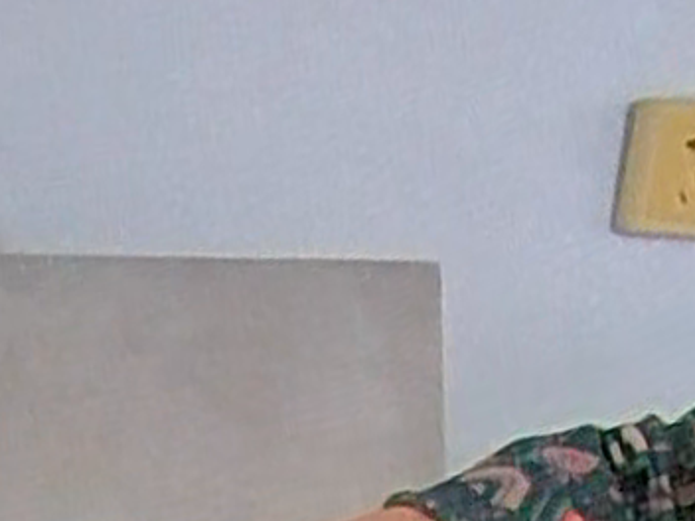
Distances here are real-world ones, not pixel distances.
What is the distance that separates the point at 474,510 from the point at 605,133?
505 mm

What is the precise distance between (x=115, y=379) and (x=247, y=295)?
0.069m

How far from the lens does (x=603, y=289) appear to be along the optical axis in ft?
2.939

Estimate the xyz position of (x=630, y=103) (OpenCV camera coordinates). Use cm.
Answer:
(15.9, -8.8, 80.9)

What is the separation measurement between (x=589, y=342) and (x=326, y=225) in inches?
7.81

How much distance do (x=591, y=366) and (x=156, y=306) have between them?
1.464 ft

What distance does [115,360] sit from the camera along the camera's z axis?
524mm

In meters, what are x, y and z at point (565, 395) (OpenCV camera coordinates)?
(0.143, 0.089, 0.930)

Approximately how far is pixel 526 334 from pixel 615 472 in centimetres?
52.4

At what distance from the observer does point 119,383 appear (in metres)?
0.515

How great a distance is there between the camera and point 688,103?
80.6 centimetres

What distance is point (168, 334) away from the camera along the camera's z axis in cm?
53.5

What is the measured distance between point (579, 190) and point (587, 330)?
11.0 cm

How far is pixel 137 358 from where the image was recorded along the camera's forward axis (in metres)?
0.525

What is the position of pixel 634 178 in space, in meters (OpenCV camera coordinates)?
(0.169, -0.048, 0.845)

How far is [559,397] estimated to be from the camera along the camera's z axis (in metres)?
0.927

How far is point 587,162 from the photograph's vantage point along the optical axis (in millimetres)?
829

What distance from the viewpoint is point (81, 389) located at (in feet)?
1.686
